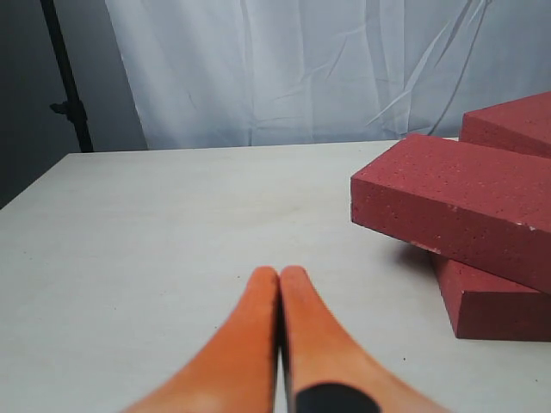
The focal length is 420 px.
Pick the nearer of the black stand at (70, 86) and the tilted brick at (456, 202).
The tilted brick is in front.
Tell which is farther away: point (314, 119) or point (515, 394).
Point (314, 119).
Could you check which is nearer to the camera, point (447, 391) or point (151, 242)?
Point (447, 391) is in front.
Which is farther out, point (353, 107) or point (64, 398)?
The farther one is point (353, 107).
Point (529, 292) — depth?
About 29.7 centimeters from the camera.
How far from point (447, 391) is point (314, 119)?
Approximately 46.8 centimeters.
